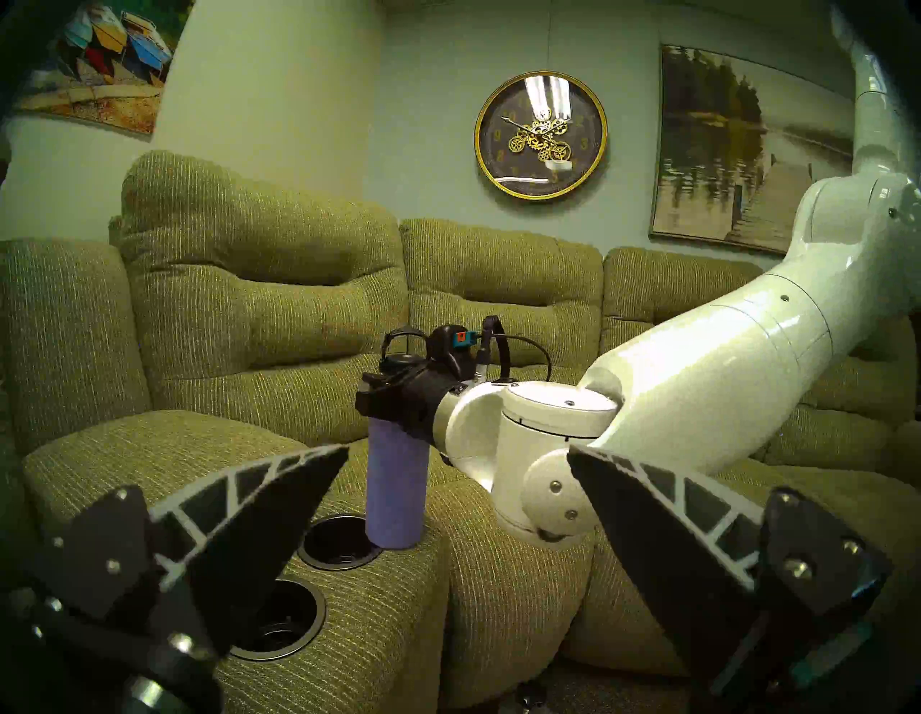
The round clock: how wide?

59 cm.

